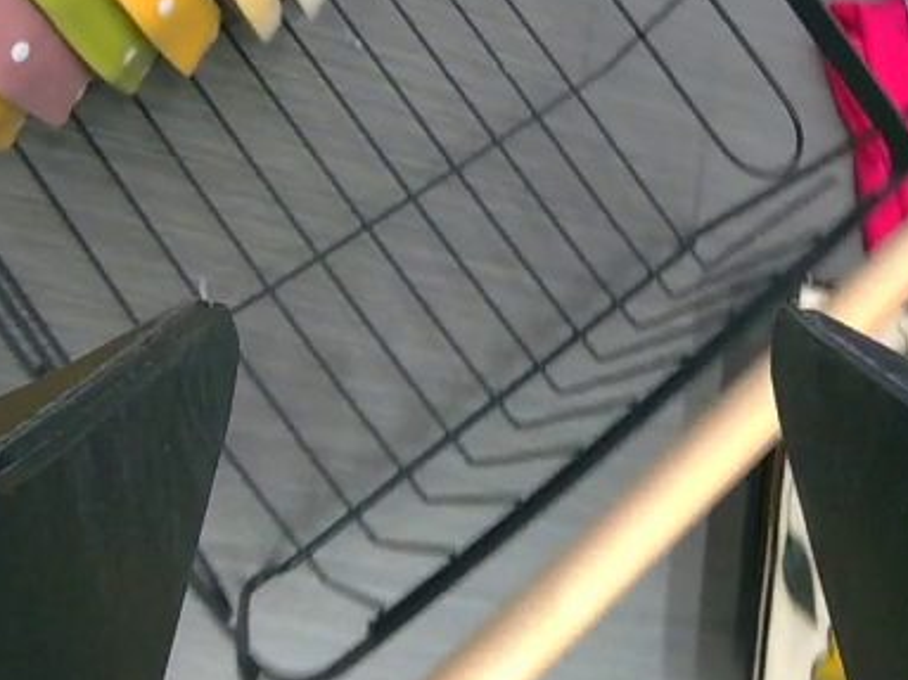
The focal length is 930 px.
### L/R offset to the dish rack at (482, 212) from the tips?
left 15 millimeters

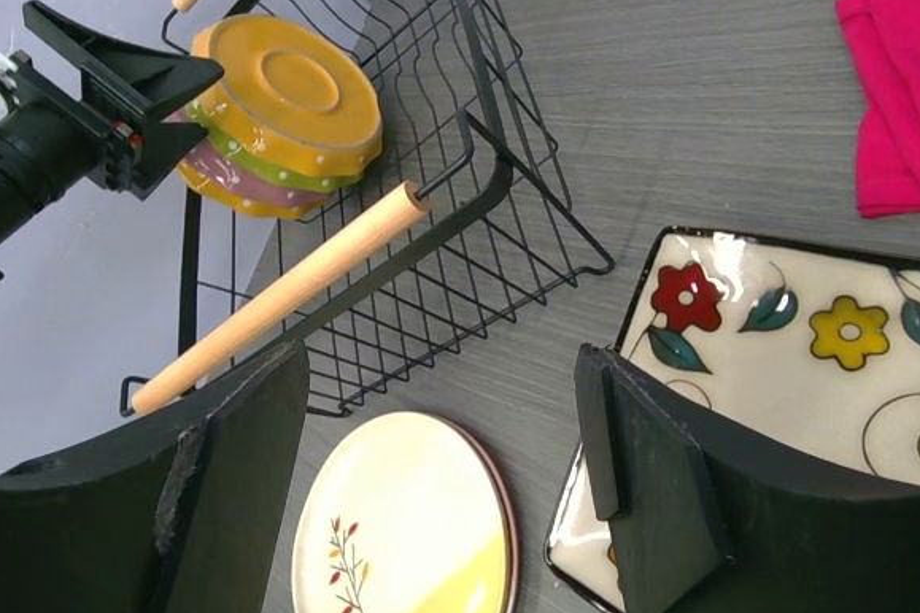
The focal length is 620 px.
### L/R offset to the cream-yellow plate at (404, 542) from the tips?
left 34 millimeters

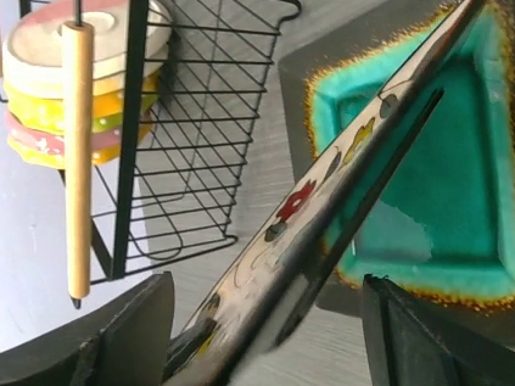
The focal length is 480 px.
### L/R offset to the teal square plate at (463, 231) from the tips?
right 114 millimeters

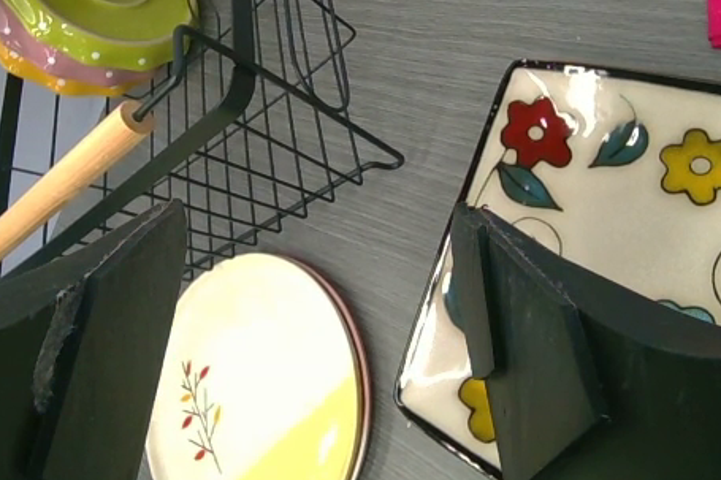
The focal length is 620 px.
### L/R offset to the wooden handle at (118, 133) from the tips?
left 92 millimeters

